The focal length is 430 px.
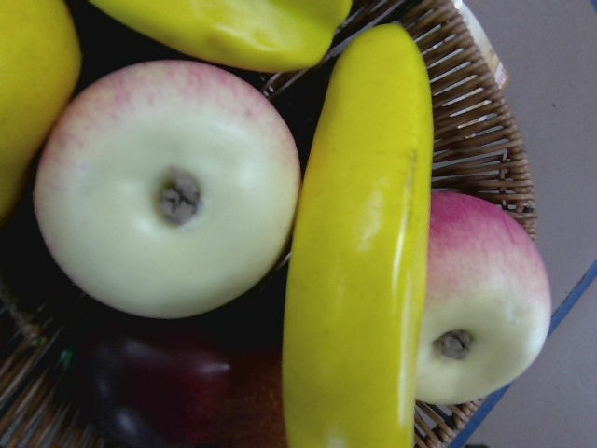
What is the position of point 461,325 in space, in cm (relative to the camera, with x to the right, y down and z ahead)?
(5.3, 3.4, 14.1)

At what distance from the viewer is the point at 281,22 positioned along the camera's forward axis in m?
0.127

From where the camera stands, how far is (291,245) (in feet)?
0.424

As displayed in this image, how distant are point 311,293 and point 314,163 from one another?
0.039 m

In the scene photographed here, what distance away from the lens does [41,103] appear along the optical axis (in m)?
0.107

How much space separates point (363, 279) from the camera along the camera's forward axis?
0.360 ft

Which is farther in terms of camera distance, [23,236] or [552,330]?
[552,330]

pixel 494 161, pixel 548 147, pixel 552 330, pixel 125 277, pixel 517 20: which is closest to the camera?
pixel 125 277

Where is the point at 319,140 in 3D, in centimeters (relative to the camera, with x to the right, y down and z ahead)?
(0.6, -2.5, 13.3)

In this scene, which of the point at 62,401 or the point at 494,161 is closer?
the point at 62,401

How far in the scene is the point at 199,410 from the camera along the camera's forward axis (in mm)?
136

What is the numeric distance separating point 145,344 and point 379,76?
0.111 meters

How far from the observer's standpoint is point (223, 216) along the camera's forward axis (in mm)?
112

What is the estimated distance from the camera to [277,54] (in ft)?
0.425

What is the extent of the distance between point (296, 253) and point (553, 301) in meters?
0.228

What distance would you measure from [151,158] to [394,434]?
92mm

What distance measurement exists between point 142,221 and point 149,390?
0.193 ft

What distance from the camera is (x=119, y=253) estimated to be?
107 mm

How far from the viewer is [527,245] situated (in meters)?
0.155

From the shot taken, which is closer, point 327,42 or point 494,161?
point 327,42

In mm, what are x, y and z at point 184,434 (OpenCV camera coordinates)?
(-36, 67, 136)

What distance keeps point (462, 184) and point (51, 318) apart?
7.22 inches

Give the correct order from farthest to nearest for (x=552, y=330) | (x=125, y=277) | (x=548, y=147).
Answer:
(x=552, y=330) → (x=548, y=147) → (x=125, y=277)
